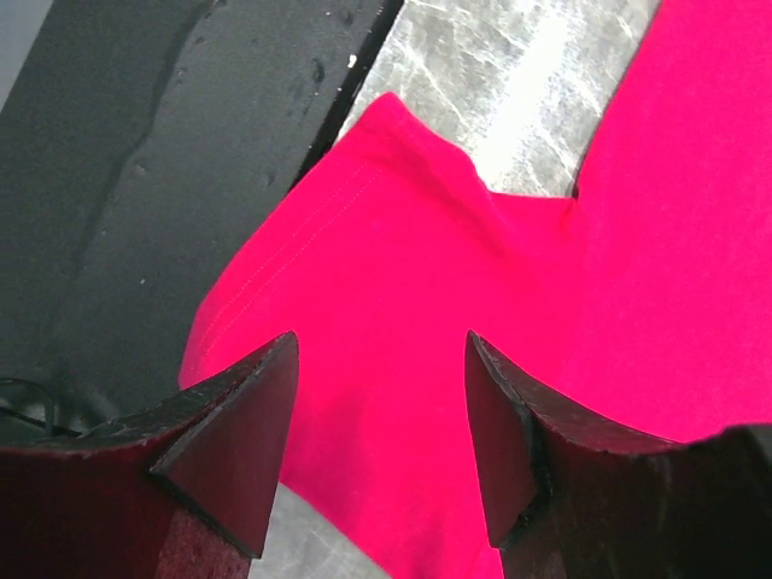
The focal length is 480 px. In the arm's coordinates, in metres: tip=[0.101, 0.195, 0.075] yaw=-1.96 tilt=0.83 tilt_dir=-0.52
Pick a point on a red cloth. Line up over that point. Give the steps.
Red cloth: pixel (625, 294)
Where the gripper would land: (365, 320)
Gap right in the picture ≈ 0.128 m
Gap up in the picture ≈ 0.010 m
Picture right, in the arm's axes = (cos(yaw), sin(yaw)) = (cos(-1.96), sin(-1.96)) = (-0.379, -0.925)
Picture up, in the arm's axes = (-sin(yaw), cos(yaw)) = (0.925, -0.379)
Move = gap right × picture right + gap up × picture up = 0.128 × (-0.379, -0.925) + 0.010 × (0.925, -0.379) = (-0.039, -0.122) m
New position = tip + move = (0.101, 0.195) + (-0.039, -0.122) = (0.062, 0.073) m
Length of the move = √((-0.039)² + (-0.122)²) = 0.128 m
Already lined up (within 0.02 m)? 0.128 ≥ 0.02, so no
